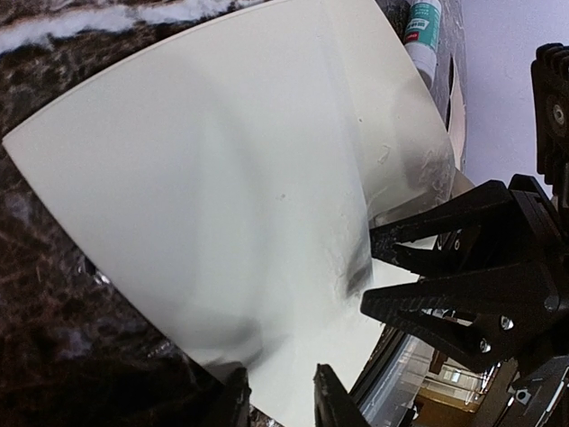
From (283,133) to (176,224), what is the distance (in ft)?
0.137

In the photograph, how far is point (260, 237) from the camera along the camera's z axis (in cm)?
8.8

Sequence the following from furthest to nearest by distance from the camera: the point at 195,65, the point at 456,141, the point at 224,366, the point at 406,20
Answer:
the point at 456,141, the point at 406,20, the point at 224,366, the point at 195,65

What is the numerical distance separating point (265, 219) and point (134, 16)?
0.062m

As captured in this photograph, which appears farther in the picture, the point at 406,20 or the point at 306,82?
the point at 406,20

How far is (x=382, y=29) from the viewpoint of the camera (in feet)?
0.412

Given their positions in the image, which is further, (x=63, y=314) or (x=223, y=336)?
(x=223, y=336)

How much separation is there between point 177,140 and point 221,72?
20mm

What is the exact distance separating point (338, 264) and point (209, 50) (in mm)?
95

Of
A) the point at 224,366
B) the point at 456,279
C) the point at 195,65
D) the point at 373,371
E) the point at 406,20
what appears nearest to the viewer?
the point at 195,65

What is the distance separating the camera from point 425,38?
6.10 inches

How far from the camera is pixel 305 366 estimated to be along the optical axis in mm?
122

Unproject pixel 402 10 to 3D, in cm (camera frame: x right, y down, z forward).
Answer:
(8.2, -13.9, 17.0)

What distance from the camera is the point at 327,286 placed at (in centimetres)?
12.2

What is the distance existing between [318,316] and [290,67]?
0.094 m

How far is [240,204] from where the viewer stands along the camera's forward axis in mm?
80

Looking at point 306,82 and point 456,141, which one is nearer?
point 306,82

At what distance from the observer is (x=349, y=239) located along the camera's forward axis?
0.131m

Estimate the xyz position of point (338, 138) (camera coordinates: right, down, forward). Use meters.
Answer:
(0.020, -0.028, 0.112)

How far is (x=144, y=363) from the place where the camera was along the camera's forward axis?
64mm

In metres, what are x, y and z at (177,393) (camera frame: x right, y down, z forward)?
(-0.030, 0.050, 0.073)

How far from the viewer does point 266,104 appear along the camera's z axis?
8.1 centimetres
